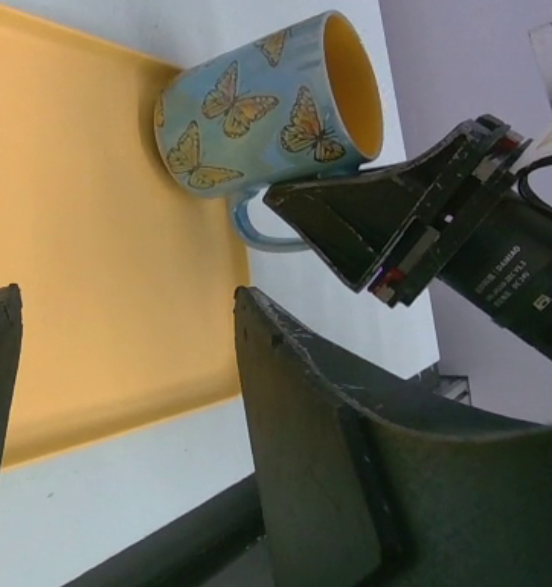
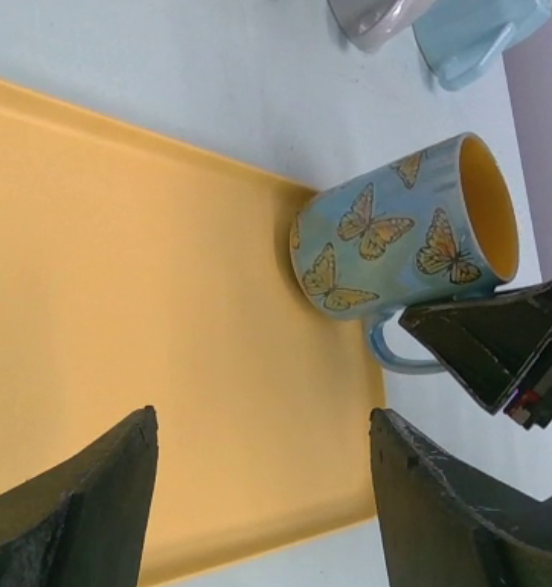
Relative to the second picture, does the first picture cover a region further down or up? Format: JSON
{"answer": "down"}

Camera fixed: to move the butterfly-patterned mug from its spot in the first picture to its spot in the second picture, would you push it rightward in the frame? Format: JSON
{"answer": "yes"}

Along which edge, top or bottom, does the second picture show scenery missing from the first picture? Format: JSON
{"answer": "top"}

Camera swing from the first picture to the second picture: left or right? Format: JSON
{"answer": "left"}

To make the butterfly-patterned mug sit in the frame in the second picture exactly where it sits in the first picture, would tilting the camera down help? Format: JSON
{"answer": "yes"}

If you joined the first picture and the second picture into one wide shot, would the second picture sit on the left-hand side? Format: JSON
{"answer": "yes"}

